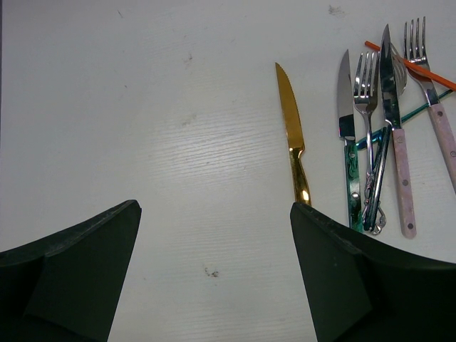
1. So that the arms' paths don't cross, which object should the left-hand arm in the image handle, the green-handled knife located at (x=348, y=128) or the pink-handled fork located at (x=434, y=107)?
the green-handled knife
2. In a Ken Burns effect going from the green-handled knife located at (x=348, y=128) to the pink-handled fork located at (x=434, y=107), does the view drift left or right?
right
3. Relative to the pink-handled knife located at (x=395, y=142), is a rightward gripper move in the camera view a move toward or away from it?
toward
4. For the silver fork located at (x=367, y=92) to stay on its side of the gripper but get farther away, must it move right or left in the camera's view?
right
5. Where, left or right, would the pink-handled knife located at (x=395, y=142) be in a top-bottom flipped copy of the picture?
right
